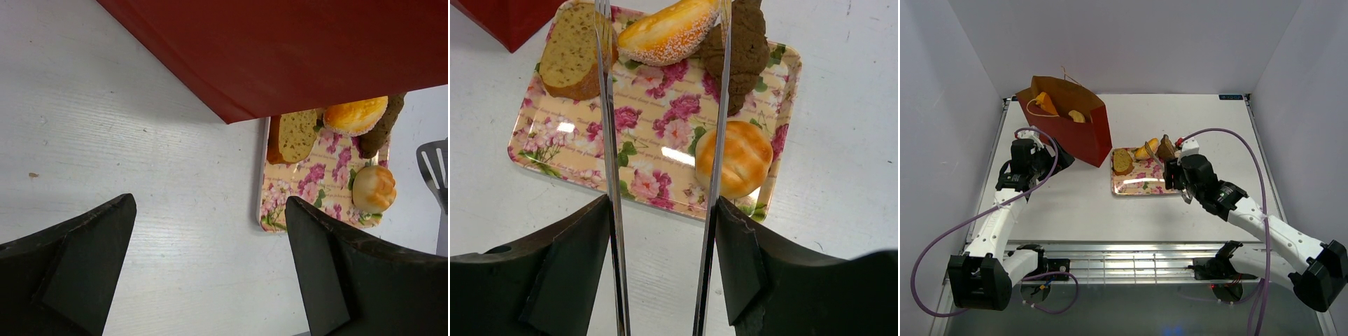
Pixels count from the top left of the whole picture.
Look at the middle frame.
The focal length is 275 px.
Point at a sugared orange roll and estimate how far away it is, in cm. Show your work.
Position in the image: (667, 31)
Opposite edges: (625, 55), (720, 12)
Apparent size = √((720 − 625)² + (55 − 12)²) = 104 px
Real size ≈ 10.8 cm
Distance = focal length × real size ÷ apparent size = 275 × 10.8 ÷ 104 = 28.6 cm
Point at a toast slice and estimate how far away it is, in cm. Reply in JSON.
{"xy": [569, 59], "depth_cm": 30.8}
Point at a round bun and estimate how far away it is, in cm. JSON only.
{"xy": [733, 160], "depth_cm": 25.7}
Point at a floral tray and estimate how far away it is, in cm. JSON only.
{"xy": [653, 150], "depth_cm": 31.0}
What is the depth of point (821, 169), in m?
0.30
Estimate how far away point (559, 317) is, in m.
0.08
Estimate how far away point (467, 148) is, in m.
0.33
